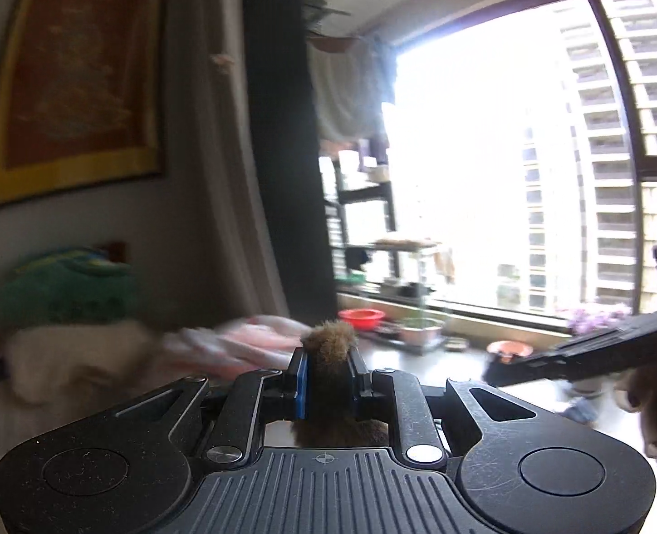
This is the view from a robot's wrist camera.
* **point [560, 253] distance to camera:** 1.81 m
* **point [560, 253] to point [432, 338] straight line:** 1.06 m
* **point [125, 117] to point [481, 139] straight line:** 2.13 m
* **closer to camera (point [489, 116] vs point [300, 454]):** Point [300, 454]
* **point [125, 117] camera distance:** 0.96 m
* **point [481, 139] observed depth:** 2.07 m
* **nearer the camera, point [520, 479] or point [432, 338]:** Point [520, 479]
* **d(point [300, 454], point [520, 479]):** 0.04 m
